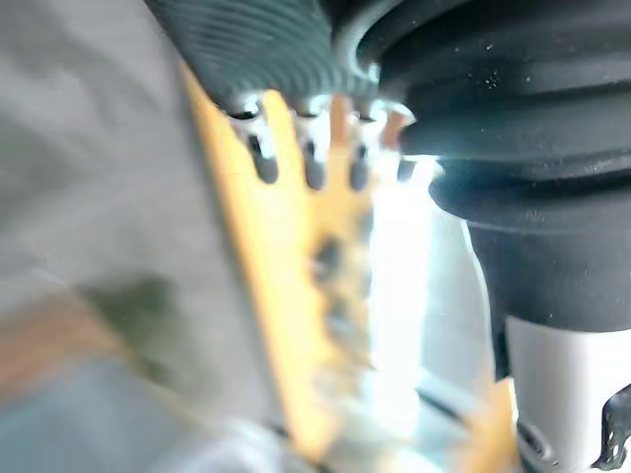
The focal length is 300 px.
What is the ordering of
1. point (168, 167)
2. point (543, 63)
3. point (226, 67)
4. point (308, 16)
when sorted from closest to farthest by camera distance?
point (543, 63), point (308, 16), point (226, 67), point (168, 167)

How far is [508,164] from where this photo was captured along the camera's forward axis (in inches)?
2.51

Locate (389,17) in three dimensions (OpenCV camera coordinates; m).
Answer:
(0.013, -0.048, 0.062)

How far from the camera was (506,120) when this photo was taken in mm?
55

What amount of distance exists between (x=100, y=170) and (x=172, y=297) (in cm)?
29.7

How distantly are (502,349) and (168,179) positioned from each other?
63.9cm

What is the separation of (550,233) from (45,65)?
628 millimetres

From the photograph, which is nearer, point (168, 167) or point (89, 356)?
point (89, 356)

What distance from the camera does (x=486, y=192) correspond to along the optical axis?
0.07 m

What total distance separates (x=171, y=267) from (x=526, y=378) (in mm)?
687

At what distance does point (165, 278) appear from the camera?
647 mm

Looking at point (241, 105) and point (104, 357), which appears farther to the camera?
point (104, 357)

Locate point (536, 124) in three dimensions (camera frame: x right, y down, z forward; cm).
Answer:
(3.8, -2.2, 5.3)

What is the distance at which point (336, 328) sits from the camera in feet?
2.98

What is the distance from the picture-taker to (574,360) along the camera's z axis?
7.5 centimetres

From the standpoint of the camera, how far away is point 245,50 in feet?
0.30

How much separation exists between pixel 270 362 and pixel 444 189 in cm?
104.9

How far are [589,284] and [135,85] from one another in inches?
25.42

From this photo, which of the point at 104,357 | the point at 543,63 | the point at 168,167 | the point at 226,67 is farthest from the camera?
the point at 168,167

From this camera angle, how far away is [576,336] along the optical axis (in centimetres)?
7.3

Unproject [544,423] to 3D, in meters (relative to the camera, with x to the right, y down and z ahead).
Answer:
(0.063, 0.051, 0.086)

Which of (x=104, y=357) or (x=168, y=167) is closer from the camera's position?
(x=104, y=357)

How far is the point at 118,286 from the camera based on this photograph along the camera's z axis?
580 millimetres
